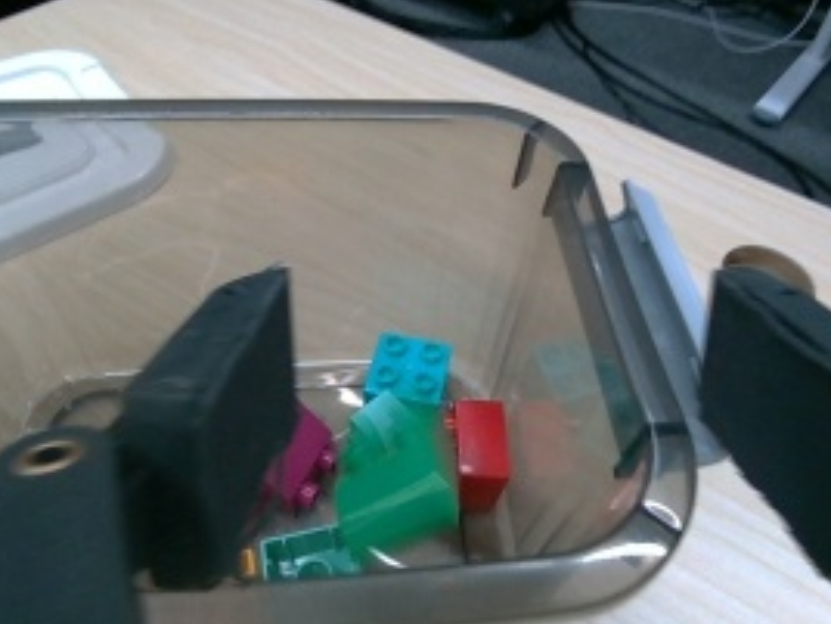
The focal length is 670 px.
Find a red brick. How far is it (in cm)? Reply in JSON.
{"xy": [485, 451], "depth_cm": 24.9}
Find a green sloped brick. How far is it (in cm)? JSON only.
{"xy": [395, 482], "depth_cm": 23.8}
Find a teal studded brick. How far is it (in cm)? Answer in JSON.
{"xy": [407, 364], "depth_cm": 28.4}
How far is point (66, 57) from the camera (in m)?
0.454
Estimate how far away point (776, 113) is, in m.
1.583
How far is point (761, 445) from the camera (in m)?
0.085
